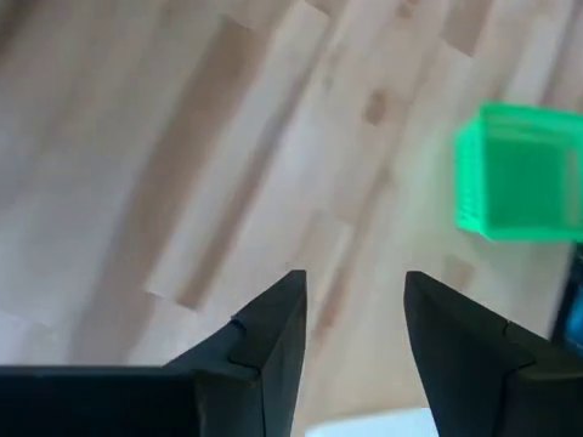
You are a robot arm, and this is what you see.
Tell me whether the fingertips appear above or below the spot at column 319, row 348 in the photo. above
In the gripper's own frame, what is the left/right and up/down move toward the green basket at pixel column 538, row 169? right by 20.5cm, down by 3.0cm
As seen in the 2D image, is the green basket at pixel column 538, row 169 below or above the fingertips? above
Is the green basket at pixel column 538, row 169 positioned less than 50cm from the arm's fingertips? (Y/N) Y
